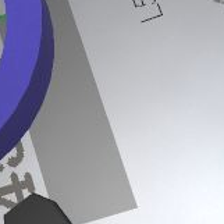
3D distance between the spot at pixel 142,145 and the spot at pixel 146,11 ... 4.4 cm.
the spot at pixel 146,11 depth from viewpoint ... 19.7 cm.
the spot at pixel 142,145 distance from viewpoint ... 18.7 cm.
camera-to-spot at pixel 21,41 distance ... 17.2 cm.
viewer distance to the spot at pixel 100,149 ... 18.8 cm.
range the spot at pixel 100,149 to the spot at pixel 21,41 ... 4.3 cm.
